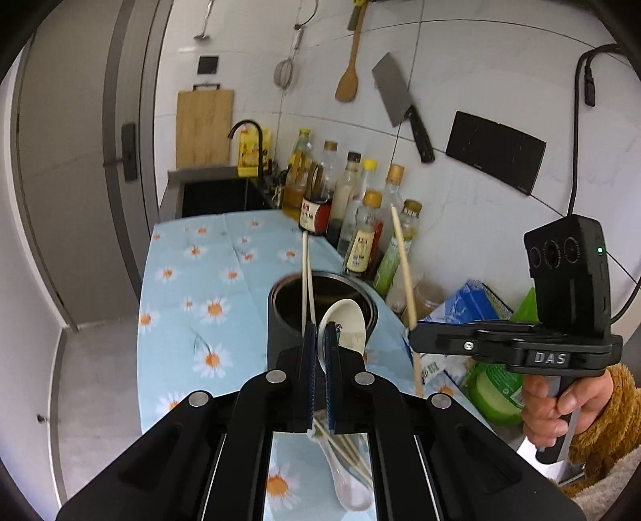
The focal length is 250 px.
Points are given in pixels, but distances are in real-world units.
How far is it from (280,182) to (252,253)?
0.434 meters

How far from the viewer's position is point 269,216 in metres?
0.748

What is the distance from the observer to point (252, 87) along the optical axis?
2.856 feet

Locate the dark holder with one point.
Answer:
(289, 321)

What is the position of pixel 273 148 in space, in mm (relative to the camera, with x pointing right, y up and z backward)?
(-235, 583, -1091)

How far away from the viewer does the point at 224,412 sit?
2.62 inches

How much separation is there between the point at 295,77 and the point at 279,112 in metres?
0.216

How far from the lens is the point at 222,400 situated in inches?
2.73

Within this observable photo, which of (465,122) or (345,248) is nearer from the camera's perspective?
(465,122)

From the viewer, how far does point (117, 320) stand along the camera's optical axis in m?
1.201

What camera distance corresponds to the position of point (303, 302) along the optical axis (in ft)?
0.816

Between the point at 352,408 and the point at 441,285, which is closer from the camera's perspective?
the point at 352,408

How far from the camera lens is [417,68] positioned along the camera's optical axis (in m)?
0.357

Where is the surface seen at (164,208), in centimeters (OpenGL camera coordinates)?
(-54.2, 20.5, -70.8)

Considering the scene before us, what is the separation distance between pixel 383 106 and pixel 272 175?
64.2 centimetres

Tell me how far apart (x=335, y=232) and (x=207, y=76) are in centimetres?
91.7

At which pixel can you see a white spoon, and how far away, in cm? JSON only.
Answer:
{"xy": [345, 321], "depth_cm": 14.4}

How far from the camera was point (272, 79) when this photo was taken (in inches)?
34.74

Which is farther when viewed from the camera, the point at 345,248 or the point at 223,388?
the point at 345,248
